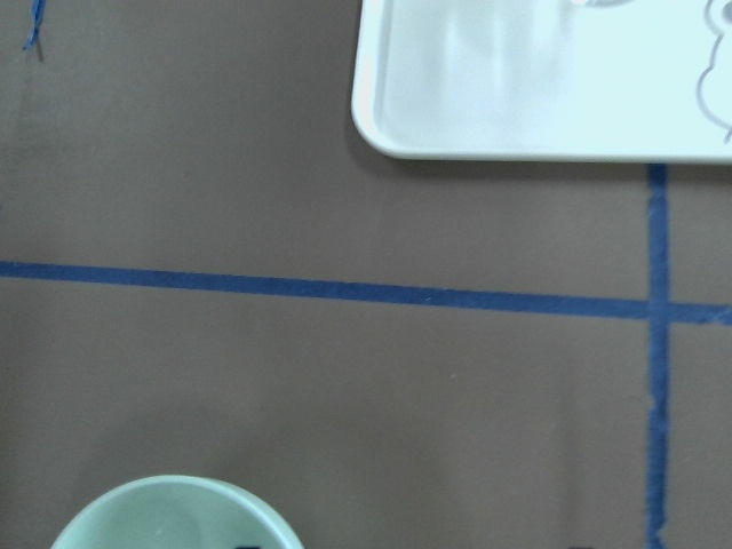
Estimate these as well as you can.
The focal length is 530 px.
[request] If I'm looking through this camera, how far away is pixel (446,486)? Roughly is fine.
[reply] Approximately 287 millimeters.
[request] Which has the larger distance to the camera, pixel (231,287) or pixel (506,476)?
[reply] It's pixel (231,287).
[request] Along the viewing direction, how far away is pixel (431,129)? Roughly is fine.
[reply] 324 millimeters or so.
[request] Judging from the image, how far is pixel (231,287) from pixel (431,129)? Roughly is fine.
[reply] ~157 millimeters
